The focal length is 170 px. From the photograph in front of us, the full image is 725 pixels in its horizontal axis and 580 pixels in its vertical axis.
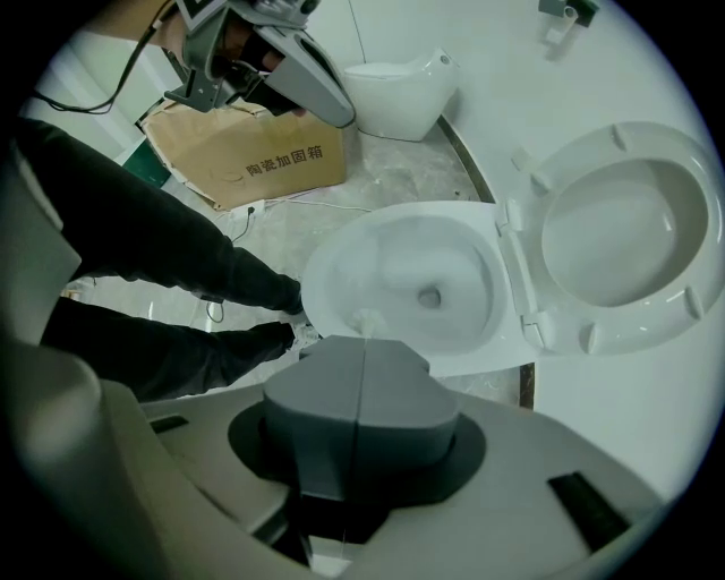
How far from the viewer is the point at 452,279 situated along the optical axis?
0.470m

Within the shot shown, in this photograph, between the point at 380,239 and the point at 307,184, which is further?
the point at 307,184

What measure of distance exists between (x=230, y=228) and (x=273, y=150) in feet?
1.588

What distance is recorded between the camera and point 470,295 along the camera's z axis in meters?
0.418

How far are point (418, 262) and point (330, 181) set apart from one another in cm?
64.0

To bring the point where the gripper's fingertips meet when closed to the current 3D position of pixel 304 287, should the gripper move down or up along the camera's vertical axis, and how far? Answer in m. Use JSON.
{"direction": "up", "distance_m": 0.055}

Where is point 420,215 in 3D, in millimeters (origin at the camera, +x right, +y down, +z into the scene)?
(125, -152, 331)

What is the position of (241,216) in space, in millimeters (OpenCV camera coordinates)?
(-650, -390, 780)

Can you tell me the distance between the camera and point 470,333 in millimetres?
343

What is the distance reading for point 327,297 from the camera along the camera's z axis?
304 millimetres

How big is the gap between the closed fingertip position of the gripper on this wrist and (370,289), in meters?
0.325

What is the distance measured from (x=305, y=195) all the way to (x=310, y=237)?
0.263 meters

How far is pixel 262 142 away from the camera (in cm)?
49.0

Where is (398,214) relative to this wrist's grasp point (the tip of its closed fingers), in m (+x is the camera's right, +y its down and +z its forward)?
(0.082, -0.204, 0.222)

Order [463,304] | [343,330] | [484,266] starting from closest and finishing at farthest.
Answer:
[343,330], [484,266], [463,304]

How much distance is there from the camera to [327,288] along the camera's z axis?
0.310 metres

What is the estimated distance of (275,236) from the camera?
756mm

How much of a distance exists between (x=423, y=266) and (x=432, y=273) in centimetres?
3.9

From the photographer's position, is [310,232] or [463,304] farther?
[310,232]

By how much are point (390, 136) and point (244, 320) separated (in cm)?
135.2

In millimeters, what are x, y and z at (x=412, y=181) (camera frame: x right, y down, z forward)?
(279, -578, 817)

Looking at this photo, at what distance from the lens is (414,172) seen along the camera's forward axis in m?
0.834

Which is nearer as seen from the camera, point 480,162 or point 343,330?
point 343,330

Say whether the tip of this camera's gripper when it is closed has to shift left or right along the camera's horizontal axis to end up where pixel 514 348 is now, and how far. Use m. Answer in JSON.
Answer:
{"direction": "right", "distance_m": 0.315}

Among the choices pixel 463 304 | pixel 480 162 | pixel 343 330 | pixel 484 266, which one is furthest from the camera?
pixel 480 162

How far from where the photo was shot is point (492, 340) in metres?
0.270

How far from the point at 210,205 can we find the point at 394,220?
1.154m
